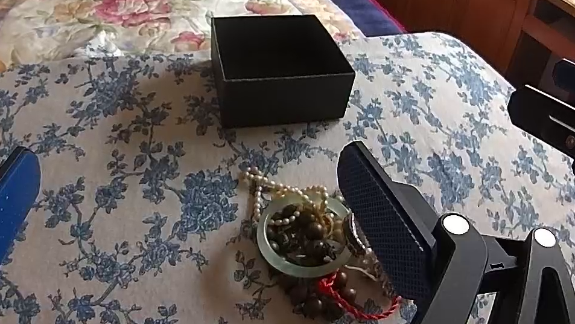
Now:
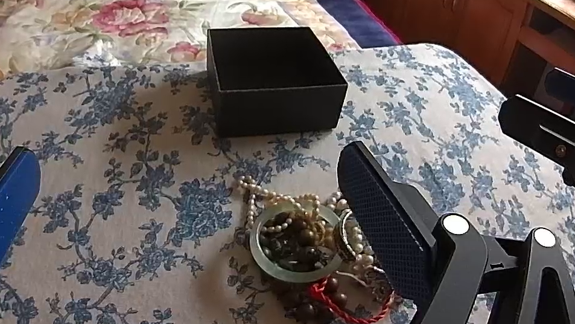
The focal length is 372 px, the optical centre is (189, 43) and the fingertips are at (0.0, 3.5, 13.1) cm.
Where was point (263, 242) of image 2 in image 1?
[270, 235]
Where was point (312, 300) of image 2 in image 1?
[320, 294]
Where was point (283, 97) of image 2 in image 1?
[290, 85]
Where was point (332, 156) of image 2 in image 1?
[339, 147]
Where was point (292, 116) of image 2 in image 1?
[298, 105]
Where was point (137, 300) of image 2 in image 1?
[141, 296]
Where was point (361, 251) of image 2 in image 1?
[368, 246]
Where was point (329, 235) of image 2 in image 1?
[338, 228]
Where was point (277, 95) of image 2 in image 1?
[283, 83]
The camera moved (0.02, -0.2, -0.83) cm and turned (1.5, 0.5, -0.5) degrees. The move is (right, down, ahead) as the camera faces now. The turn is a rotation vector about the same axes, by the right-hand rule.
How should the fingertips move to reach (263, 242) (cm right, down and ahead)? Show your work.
In image 1: (270, 235)
Lens distortion: too large to triangulate
Depth by eye: about 24.0 cm
Right of the camera: about 5.4 cm
Down from the camera: about 14.5 cm
From the fingertips = (right, down, depth) - fingertips = (5.4, 14.5, 24.0) - (0.0, 3.5, 13.1) = (5.4, 11.0, 10.9) cm
Would closing now pinch that exact spot? no
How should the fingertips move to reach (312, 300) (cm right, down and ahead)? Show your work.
In image 1: (320, 294)
Lens distortion: too large to triangulate
Depth by eye: about 19.2 cm
Right of the camera: about 8.0 cm
Down from the camera: about 16.8 cm
From the fingertips = (right, down, depth) - fingertips = (8.0, 16.8, 19.2) - (0.0, 3.5, 13.1) = (8.0, 13.3, 6.1) cm
Would closing now pinch that exact spot? no
